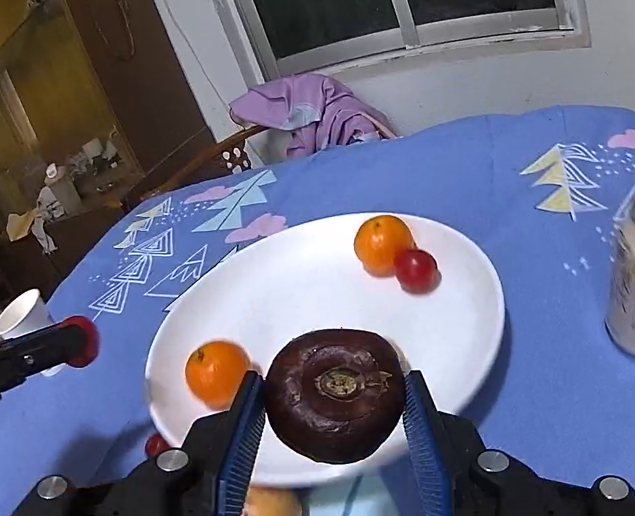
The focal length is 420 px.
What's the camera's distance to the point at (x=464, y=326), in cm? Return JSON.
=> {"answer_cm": 26.2}
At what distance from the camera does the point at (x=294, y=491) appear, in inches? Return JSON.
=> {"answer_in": 8.6}
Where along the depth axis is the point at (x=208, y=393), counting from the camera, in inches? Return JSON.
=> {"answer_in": 9.9}
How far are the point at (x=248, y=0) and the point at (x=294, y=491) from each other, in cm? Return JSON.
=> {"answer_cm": 157.2}
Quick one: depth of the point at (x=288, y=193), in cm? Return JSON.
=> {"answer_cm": 52.7}
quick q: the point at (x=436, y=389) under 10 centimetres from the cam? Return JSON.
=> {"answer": false}
